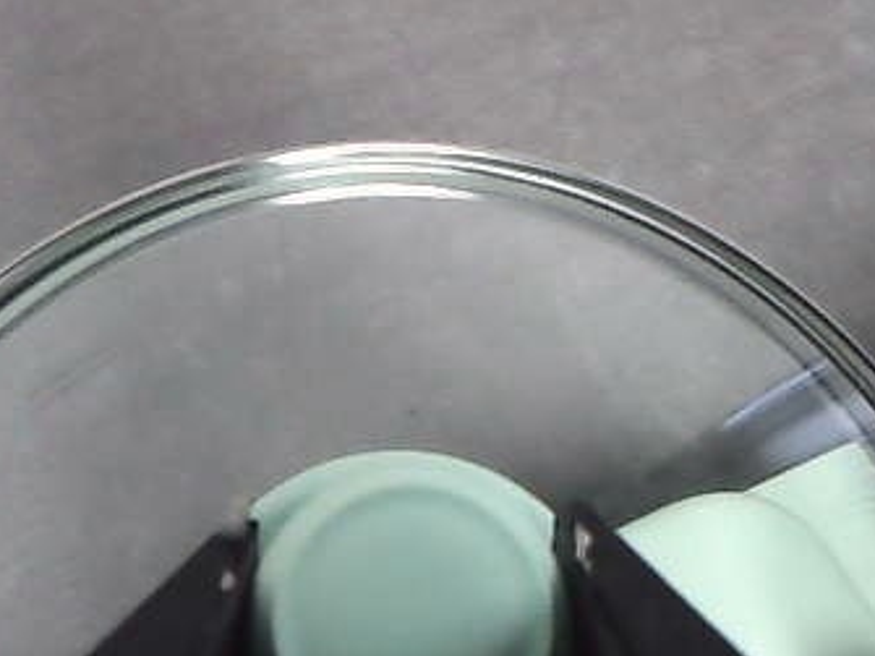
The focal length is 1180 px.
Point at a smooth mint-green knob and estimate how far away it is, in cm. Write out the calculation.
Pixel: (408, 623)
Opposite edges: (254, 628), (560, 628)
Apparent size = 560 - 254 = 306 px
Physical size ~ 2.7 cm
Depth = focal length * physical size / apparent size = 1180 * 2.7 / 306 = 10.4 cm
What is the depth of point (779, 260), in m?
0.449
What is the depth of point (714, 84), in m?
0.491
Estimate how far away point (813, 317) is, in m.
0.169
